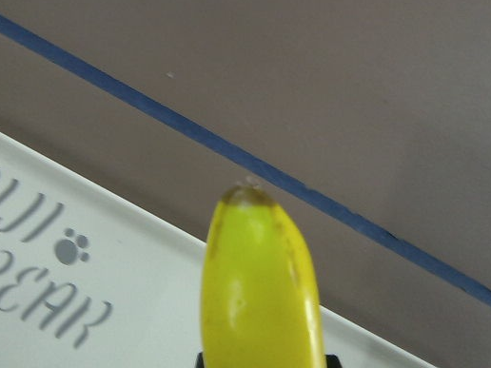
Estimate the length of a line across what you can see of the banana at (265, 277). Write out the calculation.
True size ≈ 3.6 cm
Edge pixels: (203, 277), (315, 277)
Apparent size = 315 - 203 = 112 px
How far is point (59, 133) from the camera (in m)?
0.26
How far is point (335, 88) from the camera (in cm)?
29.5
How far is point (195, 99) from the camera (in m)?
0.28
